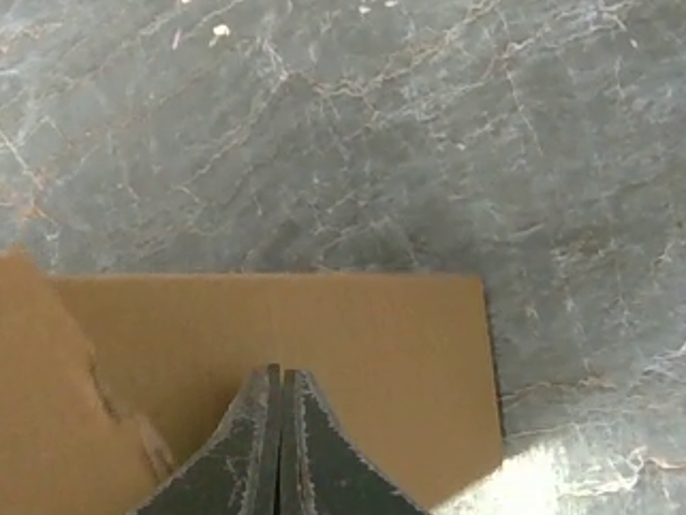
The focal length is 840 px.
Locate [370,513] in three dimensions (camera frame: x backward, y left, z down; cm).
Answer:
(-8.3, -0.3, 2.6)

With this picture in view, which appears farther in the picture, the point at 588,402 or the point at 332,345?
the point at 588,402

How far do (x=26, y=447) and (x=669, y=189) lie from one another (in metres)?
0.196

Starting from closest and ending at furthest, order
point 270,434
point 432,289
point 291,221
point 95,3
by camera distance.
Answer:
point 270,434
point 432,289
point 291,221
point 95,3

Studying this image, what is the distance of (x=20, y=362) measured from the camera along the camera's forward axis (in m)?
0.113

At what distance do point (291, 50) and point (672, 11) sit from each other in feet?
0.430

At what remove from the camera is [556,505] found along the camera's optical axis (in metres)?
0.261

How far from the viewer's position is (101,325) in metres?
0.130

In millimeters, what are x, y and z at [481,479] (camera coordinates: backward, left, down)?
(-253, -41, 67)

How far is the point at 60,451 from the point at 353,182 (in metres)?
0.195

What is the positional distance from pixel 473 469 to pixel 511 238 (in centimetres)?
7.3

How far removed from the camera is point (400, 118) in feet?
0.942

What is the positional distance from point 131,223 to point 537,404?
186mm

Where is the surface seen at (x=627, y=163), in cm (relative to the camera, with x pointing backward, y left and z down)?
(-24.9, -8.3, -2.7)

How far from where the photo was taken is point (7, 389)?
4.33 inches

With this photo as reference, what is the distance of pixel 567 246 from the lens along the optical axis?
0.259 m

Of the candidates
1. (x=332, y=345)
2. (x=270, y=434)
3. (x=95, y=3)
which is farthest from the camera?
(x=95, y=3)

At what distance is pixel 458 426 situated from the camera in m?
0.241

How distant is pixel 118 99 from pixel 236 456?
0.286 metres

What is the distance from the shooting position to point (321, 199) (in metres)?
0.304

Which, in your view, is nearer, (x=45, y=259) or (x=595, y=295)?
(x=595, y=295)

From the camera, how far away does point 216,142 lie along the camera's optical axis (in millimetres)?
329

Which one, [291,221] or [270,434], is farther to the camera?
[291,221]
